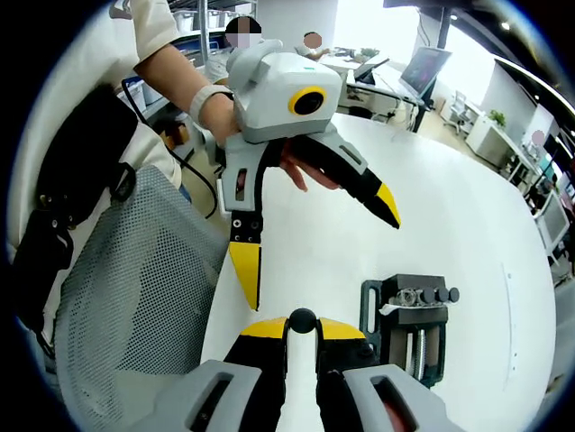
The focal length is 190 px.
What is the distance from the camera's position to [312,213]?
0.29 m

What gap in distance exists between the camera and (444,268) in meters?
0.22

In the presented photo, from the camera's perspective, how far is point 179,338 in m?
0.18

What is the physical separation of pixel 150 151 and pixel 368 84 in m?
0.63

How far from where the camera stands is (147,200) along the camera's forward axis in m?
0.17

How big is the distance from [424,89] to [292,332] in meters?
0.74

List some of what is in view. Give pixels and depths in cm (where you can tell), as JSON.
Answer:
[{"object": "grey mesh chair", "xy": [135, 298]}, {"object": "stopper", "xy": [303, 320], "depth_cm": 11.2}]

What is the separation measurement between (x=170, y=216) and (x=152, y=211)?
26 millimetres

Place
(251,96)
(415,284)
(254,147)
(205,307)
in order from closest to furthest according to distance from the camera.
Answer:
(251,96) → (254,147) → (415,284) → (205,307)

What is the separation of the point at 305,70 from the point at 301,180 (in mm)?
137

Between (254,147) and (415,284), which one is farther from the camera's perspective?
(415,284)

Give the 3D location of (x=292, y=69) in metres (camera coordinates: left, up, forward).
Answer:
(-0.002, 0.092, 0.095)

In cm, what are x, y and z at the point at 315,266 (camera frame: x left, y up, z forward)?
(-3.6, -6.5, 23.6)

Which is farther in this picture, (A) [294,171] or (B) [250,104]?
(A) [294,171]

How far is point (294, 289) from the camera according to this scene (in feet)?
0.72

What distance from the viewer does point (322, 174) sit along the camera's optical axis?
200mm

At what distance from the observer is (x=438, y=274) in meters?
0.22

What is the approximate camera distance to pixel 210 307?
242mm
